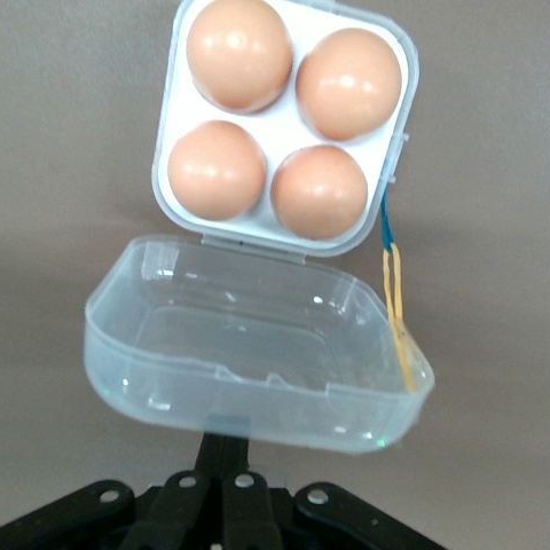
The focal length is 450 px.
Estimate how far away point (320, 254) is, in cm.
21.0
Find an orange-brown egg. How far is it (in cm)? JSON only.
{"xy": [217, 169], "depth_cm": 17.5}
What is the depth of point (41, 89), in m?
0.21
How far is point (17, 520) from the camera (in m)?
0.10
